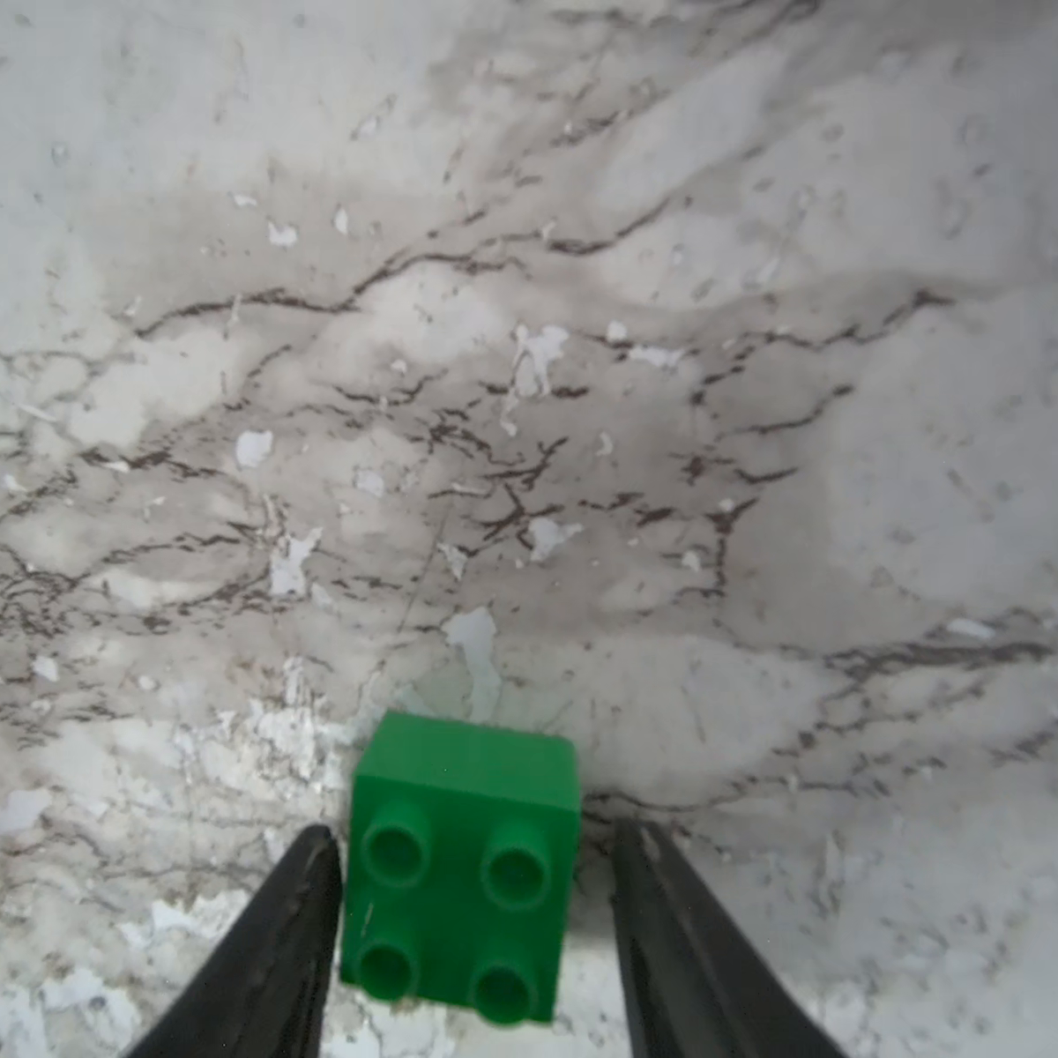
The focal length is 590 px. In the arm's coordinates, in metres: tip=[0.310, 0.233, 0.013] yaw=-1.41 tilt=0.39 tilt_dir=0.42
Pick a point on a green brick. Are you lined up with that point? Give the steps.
Green brick: at (465, 865)
Spot straight below the gripper: (467, 864)
Offset right in the picture ≈ 0.000 m
Offset up in the picture ≈ 0.008 m
Picture right, in the arm's axes = (cos(yaw), sin(yaw)) = (cos(-1.41), sin(-1.41)) = (0.160, -0.987)
Picture up, in the arm's axes = (-sin(yaw), cos(yaw)) = (0.987, 0.160)
Move = offset right × picture right + offset up × picture up = 0.000 × (0.160, -0.987) + 0.008 × (0.987, 0.160) = (0.008, 0.001) m
New position = tip + move = (0.310, 0.233) + (0.008, 0.001) = (0.318, 0.234) m
Length of the move = √(0.008² + 0.001²) = 0.008 m
Lined up (within 0.02 m)? 0.008 < 0.02, so yes
